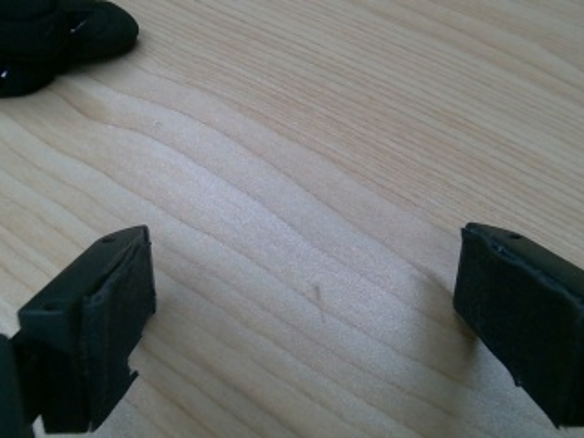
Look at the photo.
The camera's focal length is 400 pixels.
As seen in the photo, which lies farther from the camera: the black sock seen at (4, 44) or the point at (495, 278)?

black sock seen at (4, 44)

